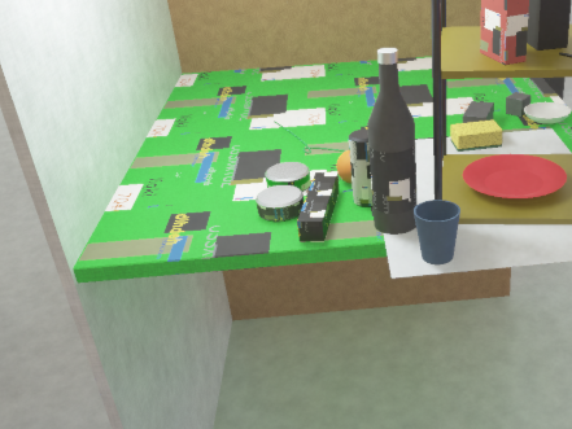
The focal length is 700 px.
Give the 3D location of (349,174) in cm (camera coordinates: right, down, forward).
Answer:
(12.0, -7.6, 132.8)

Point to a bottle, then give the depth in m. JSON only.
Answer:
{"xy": [392, 152], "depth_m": 1.103}

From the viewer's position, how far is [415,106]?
66.96 inches

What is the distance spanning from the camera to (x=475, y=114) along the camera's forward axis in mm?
1498

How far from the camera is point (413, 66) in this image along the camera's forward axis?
1987 mm

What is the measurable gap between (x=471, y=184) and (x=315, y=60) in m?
0.968

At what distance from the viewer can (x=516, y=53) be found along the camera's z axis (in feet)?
3.455

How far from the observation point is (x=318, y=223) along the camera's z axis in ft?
3.824

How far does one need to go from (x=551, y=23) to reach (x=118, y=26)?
916 mm

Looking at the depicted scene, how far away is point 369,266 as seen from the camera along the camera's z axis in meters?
2.416

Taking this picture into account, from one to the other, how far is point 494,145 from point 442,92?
0.187m

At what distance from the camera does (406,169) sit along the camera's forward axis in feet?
3.678

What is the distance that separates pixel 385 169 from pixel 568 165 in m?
0.426

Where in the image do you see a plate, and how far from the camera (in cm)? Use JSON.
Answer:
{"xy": [514, 175], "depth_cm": 128.0}

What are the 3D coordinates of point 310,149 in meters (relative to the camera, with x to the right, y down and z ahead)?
(0.054, -0.139, 1.524)

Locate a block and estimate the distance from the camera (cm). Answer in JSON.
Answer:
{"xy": [516, 104], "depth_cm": 156.7}

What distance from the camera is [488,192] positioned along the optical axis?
1.211 m

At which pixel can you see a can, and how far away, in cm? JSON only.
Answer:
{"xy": [279, 202], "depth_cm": 125.0}
